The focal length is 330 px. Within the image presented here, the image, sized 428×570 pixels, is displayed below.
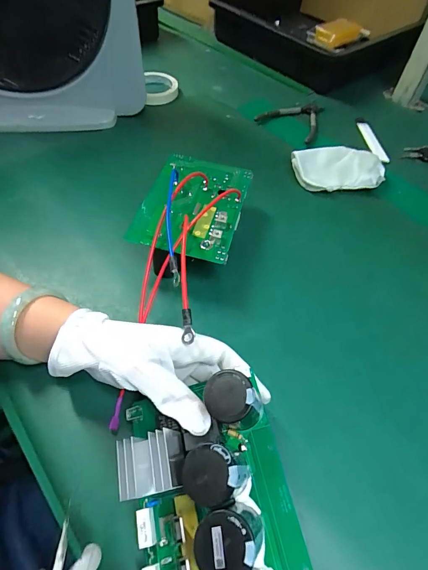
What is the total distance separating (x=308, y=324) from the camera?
360mm

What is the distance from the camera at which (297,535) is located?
221 mm

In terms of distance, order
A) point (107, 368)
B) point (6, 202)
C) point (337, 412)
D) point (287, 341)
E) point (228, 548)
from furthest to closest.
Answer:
point (6, 202), point (287, 341), point (337, 412), point (107, 368), point (228, 548)

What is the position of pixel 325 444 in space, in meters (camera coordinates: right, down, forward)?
(0.101, 0.145, 0.300)

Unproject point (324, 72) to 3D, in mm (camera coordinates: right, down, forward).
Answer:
(234, -448, 695)

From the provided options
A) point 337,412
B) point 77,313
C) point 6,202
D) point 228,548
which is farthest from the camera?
point 6,202

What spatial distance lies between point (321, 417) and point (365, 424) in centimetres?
4.0

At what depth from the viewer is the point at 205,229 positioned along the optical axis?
0.360 metres

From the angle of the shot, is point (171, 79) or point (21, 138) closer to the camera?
point (21, 138)

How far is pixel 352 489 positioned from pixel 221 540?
153mm

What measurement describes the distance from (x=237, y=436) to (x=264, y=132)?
0.523m

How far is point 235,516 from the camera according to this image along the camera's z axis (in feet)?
0.616

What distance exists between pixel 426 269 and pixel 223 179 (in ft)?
0.915

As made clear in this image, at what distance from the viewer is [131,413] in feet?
0.913

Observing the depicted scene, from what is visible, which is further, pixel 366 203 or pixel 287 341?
pixel 366 203

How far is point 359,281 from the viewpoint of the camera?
39.8cm

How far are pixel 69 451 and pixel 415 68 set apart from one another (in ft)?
2.652

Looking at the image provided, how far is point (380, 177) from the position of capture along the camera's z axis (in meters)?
0.484

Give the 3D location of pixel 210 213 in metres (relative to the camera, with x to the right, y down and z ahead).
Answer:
(-0.004, -0.082, 0.376)

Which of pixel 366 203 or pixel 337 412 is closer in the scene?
pixel 337 412

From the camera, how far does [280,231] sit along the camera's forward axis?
436 mm

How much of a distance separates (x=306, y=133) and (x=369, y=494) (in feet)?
1.788

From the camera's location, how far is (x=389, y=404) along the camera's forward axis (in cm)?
31.6
